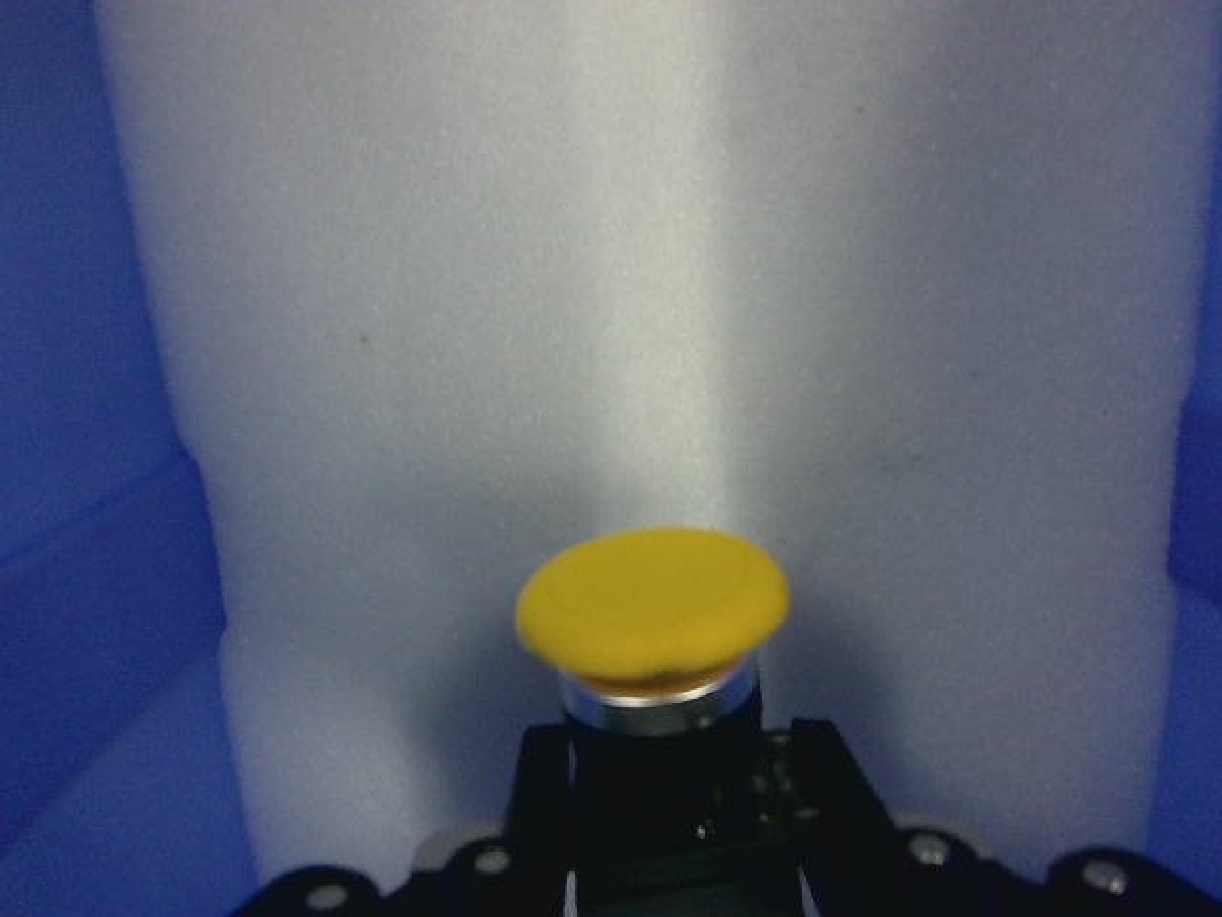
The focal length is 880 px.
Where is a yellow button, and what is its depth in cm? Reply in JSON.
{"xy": [663, 606], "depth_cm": 13.1}
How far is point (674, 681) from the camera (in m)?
0.127
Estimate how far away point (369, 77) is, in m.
0.139
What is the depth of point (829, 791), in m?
0.131
